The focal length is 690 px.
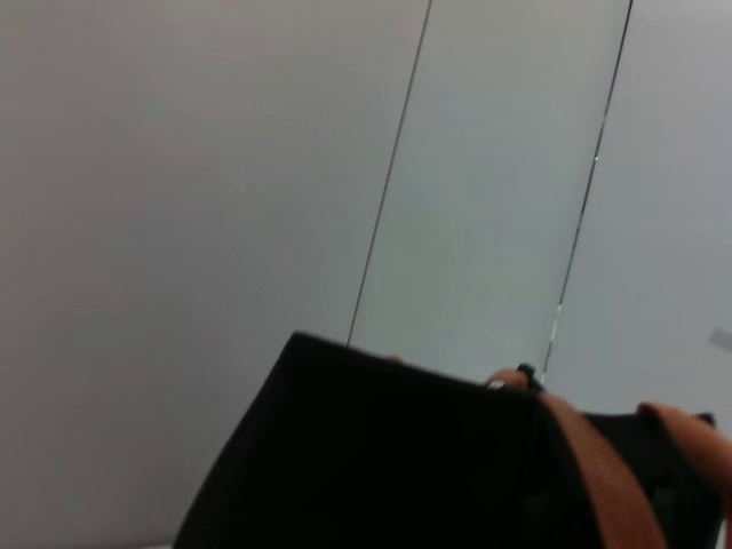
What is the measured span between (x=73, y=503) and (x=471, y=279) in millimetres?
480

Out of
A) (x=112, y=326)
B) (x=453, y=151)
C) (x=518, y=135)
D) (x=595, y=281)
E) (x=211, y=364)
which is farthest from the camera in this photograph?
(x=595, y=281)

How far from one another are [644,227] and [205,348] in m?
0.645

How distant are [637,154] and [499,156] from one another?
0.264 metres

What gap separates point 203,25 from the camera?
0.483m

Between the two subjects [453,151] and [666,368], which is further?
[666,368]

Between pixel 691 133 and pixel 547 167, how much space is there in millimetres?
198

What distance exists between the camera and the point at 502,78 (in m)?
0.776

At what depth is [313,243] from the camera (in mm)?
594

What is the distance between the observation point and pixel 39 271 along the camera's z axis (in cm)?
42.6

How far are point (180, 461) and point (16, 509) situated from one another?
0.385ft

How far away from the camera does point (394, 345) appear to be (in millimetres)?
702

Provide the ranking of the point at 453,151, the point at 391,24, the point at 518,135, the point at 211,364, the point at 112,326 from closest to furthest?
the point at 112,326 → the point at 211,364 → the point at 391,24 → the point at 453,151 → the point at 518,135

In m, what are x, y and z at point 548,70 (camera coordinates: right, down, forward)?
(0.229, -0.251, 0.848)

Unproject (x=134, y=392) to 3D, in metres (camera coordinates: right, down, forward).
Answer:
(-0.155, 0.080, 0.485)

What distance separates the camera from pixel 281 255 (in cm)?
56.8

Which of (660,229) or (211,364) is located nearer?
(211,364)

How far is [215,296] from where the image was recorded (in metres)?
0.524

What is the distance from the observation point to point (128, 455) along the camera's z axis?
0.490 metres

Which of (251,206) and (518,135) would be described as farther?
(518,135)

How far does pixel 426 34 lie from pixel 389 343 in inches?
11.82

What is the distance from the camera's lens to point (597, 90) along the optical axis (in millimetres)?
958

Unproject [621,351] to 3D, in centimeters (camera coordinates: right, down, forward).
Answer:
(34.2, 9.6, 91.3)
